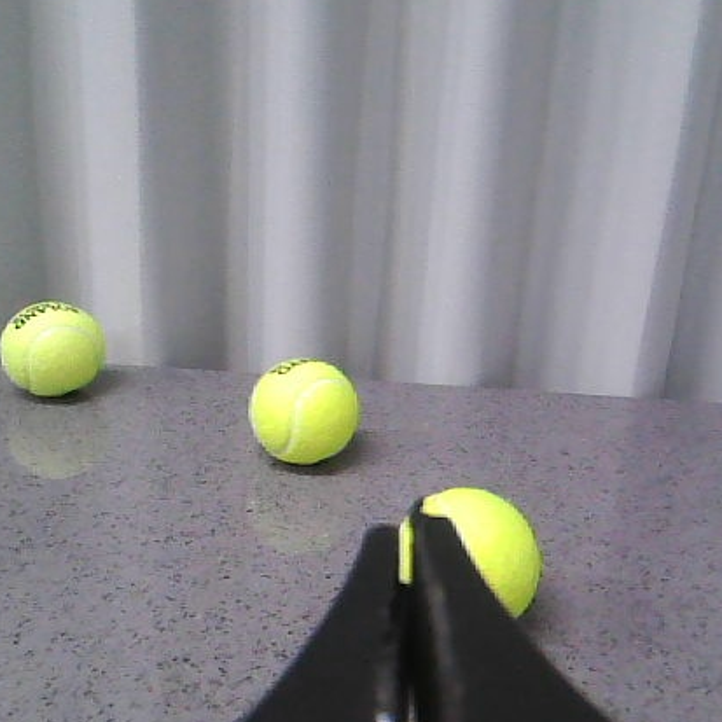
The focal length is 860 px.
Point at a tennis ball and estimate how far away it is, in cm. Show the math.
Position in the image: (305, 411)
Edge pixels: (249, 411), (359, 411)
Size in pixels = 359 − 249 = 110 px
Actual size ≈ 6.8 cm
Distance = focal length × actual size / size in pixels = 860 × 6.8 / 110 = 53.2 cm
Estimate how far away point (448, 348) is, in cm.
69.4
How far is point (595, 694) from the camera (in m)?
0.371
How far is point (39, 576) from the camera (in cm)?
42.2
